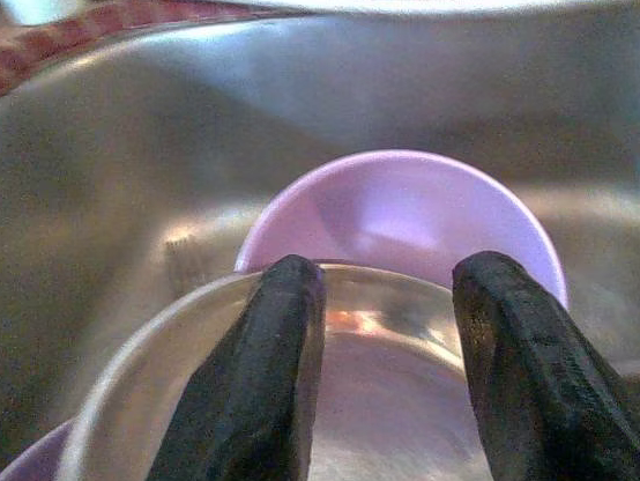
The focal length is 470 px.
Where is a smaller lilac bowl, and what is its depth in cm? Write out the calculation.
Location: (408, 213)
Endpoints: (270, 205), (547, 234)
Span in pixels = √((547 - 270)² + (234 - 205)²) = 279 px
Actual span ≈ 12.5 cm
Depth = focal length × actual span / span in pixels = 470 × 12.5 / 279 = 21.1 cm
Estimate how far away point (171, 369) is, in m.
0.152
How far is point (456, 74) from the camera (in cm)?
25.5
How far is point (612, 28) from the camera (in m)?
0.232
